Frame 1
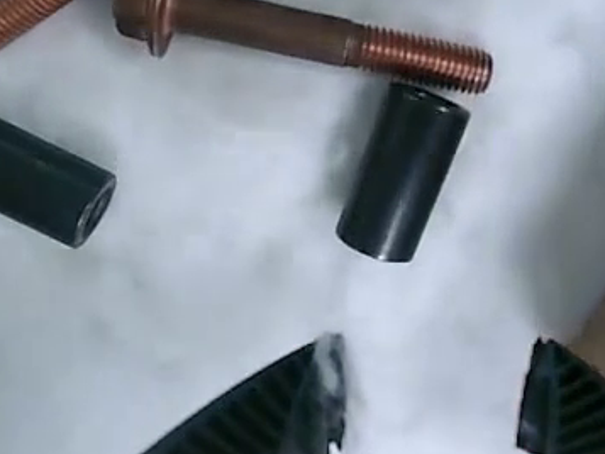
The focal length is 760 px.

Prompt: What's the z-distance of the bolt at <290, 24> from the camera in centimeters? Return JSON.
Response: {"value_cm": 15.2}

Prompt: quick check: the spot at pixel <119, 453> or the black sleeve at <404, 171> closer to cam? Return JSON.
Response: {"value": "black sleeve at <404, 171>"}

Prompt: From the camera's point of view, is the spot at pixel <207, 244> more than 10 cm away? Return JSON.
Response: {"value": true}

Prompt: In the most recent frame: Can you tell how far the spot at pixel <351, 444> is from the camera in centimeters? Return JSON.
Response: {"value_cm": 19.2}

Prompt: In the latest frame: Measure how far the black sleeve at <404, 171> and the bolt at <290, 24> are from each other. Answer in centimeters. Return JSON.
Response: {"value_cm": 3.6}

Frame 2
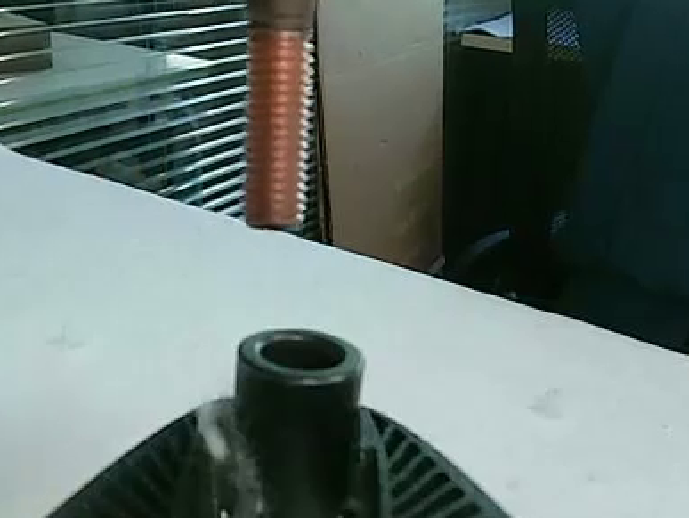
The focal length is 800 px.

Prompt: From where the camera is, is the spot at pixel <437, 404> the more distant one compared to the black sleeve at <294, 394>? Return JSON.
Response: {"value": true}

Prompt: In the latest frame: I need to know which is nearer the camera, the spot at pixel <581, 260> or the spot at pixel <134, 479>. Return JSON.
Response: {"value": "spot at pixel <134, 479>"}

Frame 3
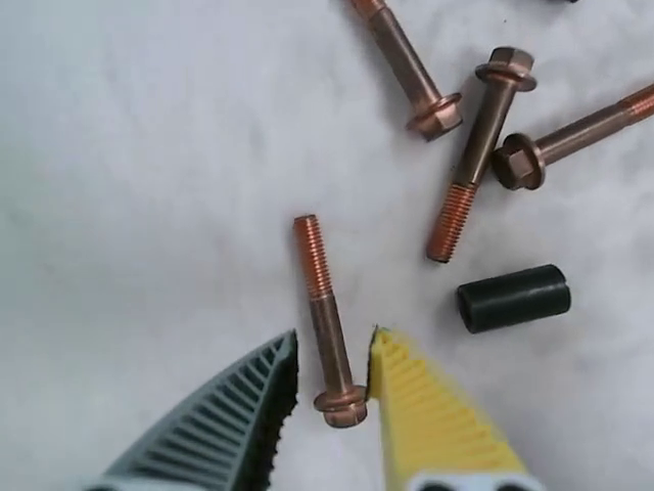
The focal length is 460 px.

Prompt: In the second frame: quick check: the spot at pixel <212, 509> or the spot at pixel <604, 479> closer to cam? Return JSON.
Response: {"value": "spot at pixel <212, 509>"}

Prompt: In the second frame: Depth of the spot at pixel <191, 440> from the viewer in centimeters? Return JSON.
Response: {"value_cm": 12.2}

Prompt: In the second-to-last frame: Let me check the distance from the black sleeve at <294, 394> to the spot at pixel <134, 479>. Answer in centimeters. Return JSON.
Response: {"value_cm": 2.6}

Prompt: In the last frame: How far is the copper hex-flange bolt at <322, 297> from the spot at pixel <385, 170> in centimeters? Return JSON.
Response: {"value_cm": 5.2}

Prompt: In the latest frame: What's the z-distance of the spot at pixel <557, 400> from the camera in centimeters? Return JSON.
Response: {"value_cm": 18.0}

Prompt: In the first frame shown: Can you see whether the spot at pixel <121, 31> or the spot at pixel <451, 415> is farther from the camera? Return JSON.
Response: {"value": "spot at pixel <451, 415>"}

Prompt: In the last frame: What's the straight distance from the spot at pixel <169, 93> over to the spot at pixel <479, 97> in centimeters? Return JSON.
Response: {"value_cm": 11.1}

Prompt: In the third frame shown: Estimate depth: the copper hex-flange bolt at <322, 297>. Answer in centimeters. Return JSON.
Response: {"value_cm": 16.8}

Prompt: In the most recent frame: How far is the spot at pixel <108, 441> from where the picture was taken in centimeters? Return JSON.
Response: {"value_cm": 18.3}

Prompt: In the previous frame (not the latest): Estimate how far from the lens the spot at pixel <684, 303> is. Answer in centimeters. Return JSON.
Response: {"value_cm": 64.8}

